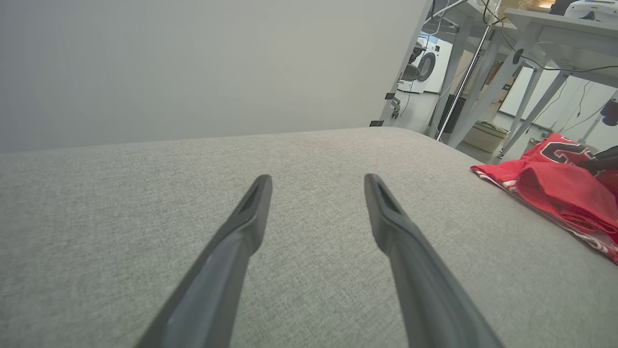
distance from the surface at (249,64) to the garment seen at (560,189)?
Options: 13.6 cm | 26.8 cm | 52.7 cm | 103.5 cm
52.7 cm
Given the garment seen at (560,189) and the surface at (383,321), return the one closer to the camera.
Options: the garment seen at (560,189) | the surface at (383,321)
the surface at (383,321)
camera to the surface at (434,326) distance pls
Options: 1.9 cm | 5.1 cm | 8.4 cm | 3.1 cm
5.1 cm
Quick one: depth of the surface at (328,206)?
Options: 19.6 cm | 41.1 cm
19.6 cm
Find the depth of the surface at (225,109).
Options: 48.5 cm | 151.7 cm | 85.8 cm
48.5 cm
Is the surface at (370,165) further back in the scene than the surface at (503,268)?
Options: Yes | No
Yes
